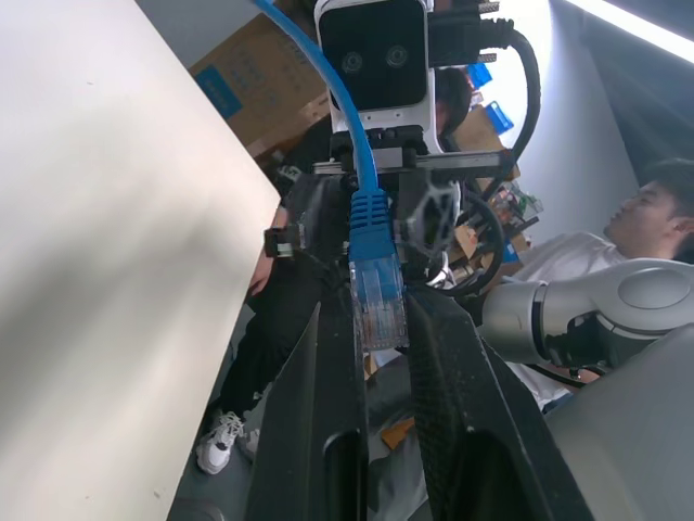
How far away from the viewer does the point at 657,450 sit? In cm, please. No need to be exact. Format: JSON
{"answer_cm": 20}
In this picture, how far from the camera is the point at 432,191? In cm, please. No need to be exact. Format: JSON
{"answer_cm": 12}
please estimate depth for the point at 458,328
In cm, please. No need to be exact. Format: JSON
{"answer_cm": 7}
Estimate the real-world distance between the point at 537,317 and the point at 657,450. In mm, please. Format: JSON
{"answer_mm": 108}
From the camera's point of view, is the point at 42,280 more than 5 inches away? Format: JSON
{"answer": true}
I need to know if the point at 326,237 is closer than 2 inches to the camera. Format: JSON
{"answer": false}
